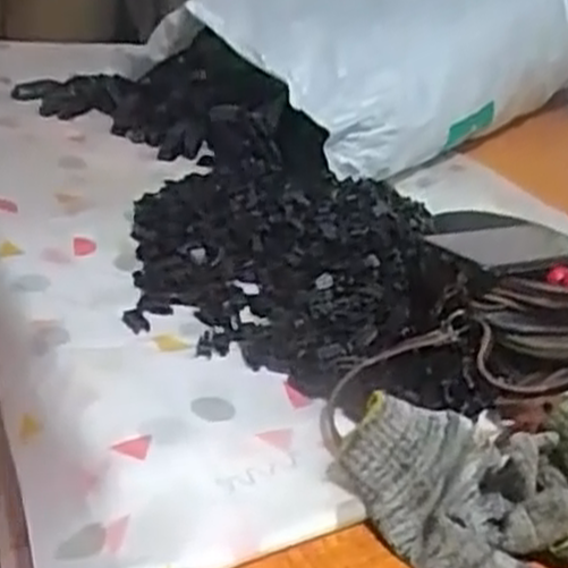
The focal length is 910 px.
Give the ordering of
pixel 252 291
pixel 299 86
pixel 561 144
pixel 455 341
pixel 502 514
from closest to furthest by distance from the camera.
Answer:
1. pixel 502 514
2. pixel 455 341
3. pixel 252 291
4. pixel 299 86
5. pixel 561 144

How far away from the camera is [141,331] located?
71.7 cm

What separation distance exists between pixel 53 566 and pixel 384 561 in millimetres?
194

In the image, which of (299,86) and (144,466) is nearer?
(144,466)

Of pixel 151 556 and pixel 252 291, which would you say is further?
pixel 252 291

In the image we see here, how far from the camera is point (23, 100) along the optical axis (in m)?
1.135

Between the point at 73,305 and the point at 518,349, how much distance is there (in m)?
0.358

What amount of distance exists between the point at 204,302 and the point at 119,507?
0.829 feet

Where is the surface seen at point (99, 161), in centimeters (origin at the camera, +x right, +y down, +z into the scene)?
(-20.3, -13.4, 100.1)

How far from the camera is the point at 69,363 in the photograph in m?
0.672

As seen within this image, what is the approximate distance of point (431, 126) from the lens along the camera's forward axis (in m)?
1.068

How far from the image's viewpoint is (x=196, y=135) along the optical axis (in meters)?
1.075

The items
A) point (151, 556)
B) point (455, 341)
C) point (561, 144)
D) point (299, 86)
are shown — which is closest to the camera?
point (151, 556)

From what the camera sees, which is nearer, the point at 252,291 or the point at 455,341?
the point at 455,341

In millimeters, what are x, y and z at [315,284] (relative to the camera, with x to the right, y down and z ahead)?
(28, 0, 793)

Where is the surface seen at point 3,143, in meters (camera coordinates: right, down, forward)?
(-0.307, -0.154, 1.002)

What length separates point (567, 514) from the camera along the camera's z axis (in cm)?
52.9

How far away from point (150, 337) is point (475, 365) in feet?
0.829

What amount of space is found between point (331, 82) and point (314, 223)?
0.720ft

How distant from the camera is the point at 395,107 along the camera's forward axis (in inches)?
40.63

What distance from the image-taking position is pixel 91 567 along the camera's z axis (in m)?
0.513

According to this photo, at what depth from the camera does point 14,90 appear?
1.146 metres

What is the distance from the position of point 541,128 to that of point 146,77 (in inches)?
24.43
